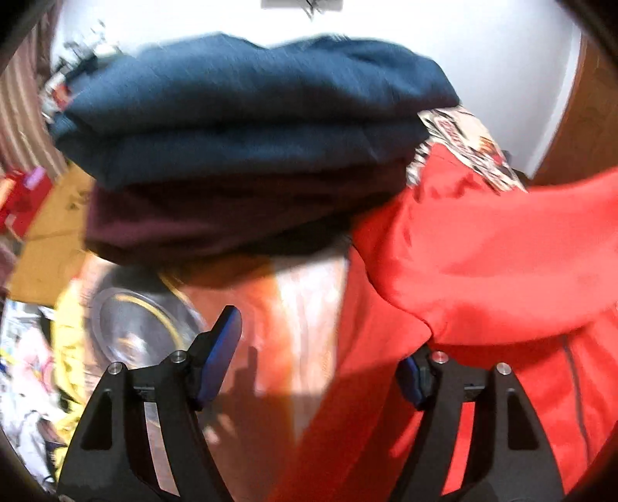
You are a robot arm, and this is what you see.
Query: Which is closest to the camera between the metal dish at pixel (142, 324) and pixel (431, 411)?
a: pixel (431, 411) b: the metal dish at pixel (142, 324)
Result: a
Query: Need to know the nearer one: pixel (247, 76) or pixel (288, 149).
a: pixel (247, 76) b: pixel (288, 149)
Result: a
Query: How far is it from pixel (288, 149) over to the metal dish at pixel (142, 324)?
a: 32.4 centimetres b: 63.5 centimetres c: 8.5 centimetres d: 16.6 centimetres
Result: d
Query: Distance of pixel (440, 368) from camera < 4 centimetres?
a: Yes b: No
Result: b
